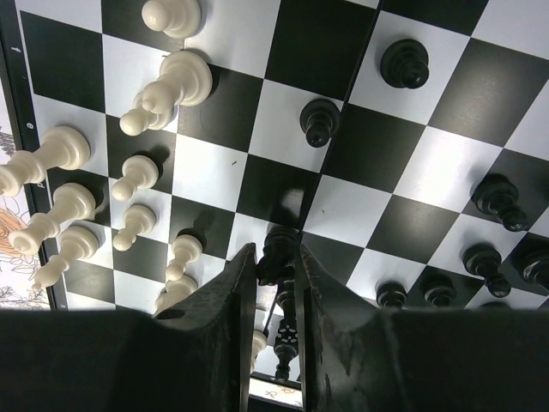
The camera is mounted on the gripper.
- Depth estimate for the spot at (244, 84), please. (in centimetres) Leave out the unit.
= 12.9
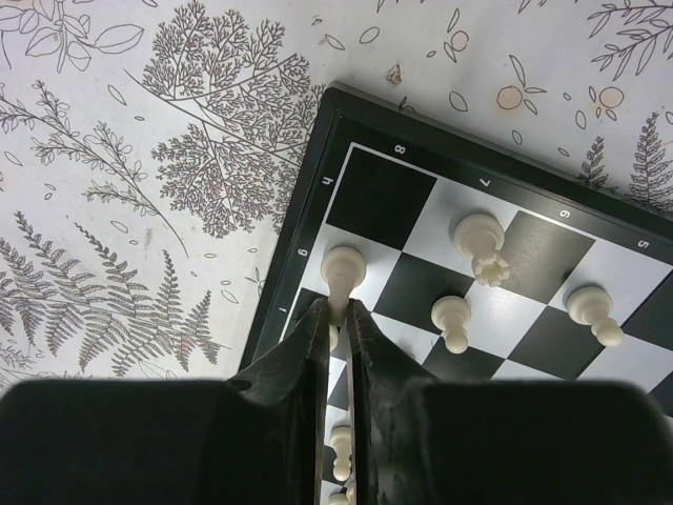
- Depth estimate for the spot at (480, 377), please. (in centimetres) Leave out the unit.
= 18.7
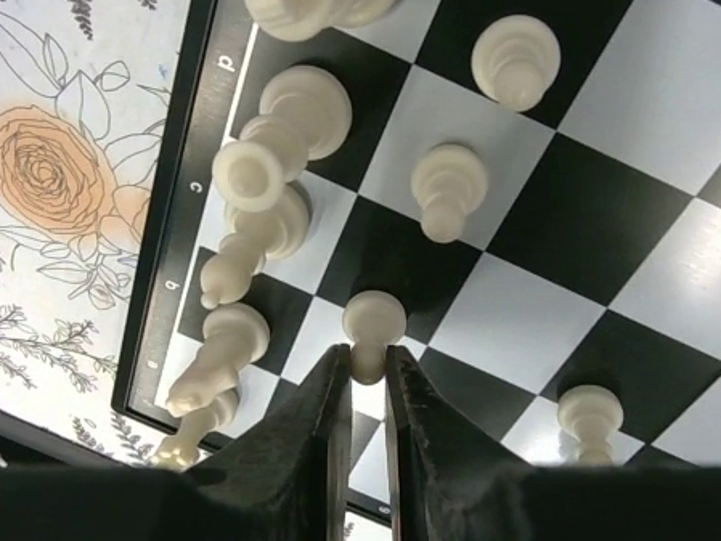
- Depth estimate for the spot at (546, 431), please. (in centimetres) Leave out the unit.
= 16.7
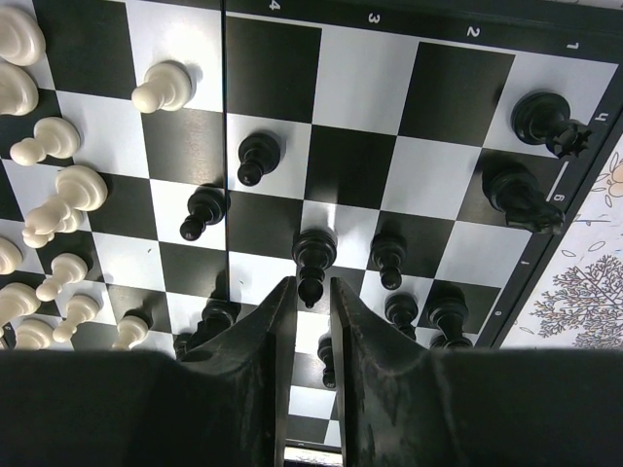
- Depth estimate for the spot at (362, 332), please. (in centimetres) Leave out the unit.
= 9.0
